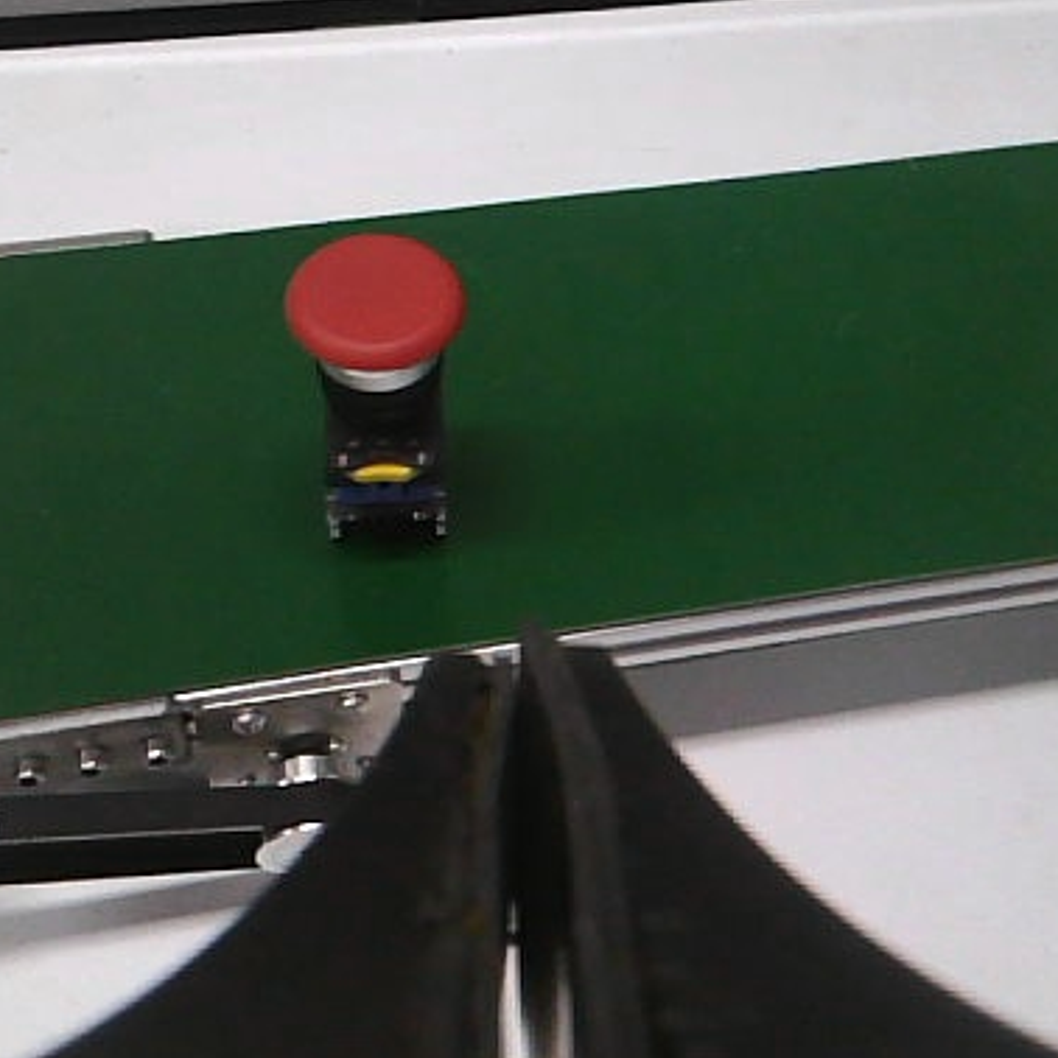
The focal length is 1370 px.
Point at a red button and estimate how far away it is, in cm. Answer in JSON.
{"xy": [373, 303], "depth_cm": 28.6}
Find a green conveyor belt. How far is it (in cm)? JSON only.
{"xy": [740, 390], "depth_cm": 37.9}
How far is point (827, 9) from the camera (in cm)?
59.6
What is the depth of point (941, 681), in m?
0.40
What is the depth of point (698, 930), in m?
0.07
